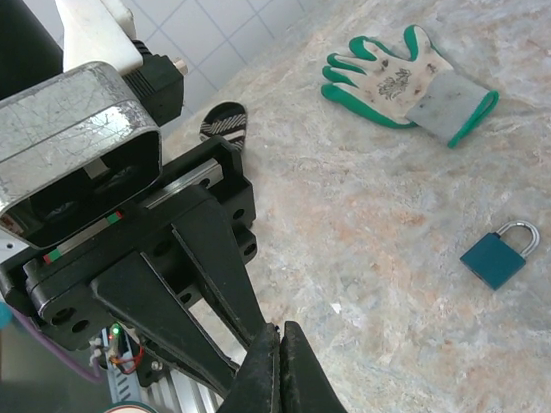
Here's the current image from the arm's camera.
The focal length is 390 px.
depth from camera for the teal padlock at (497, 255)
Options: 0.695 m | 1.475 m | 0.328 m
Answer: 0.328 m
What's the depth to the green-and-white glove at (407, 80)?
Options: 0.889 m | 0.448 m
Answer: 0.448 m
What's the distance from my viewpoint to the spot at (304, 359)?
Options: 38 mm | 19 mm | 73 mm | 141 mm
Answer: 73 mm
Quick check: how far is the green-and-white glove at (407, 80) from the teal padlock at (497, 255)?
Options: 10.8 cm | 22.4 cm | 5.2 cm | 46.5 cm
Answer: 22.4 cm
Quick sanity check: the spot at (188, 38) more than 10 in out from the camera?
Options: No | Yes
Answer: Yes
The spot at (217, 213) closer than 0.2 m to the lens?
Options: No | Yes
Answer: Yes
